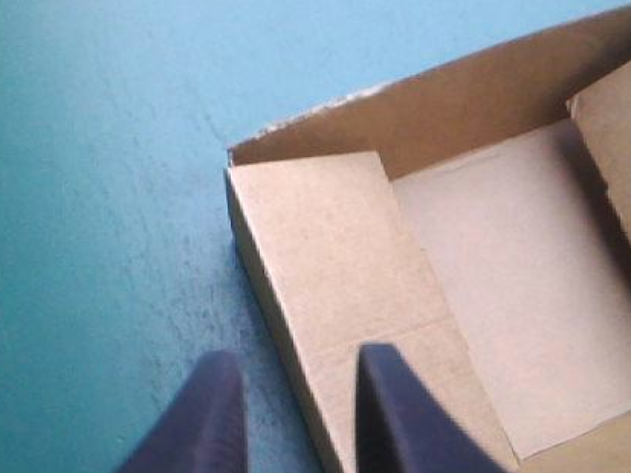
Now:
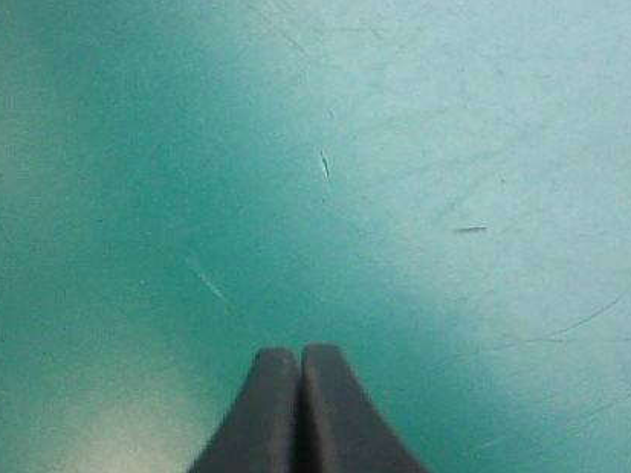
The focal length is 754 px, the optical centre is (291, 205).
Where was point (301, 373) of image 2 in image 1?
on the gripper
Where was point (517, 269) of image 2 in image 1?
out of view
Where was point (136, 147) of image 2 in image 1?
out of view
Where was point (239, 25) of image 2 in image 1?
out of view
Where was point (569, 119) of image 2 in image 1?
out of view
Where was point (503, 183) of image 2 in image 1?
out of view
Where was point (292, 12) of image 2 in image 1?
out of view
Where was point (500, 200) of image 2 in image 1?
out of view
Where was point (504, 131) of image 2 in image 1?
out of view
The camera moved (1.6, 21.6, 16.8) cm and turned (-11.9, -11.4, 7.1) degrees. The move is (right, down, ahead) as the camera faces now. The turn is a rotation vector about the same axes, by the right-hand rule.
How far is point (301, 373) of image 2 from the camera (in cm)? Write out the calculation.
Same point in image 1: it moves with the camera, so can't triangulate
Estimated depth ~ 10.6 cm
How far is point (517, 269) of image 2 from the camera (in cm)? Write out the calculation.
Same point in image 1: out of view, so can't triangulate
Estimated depth ~ 22.8 cm
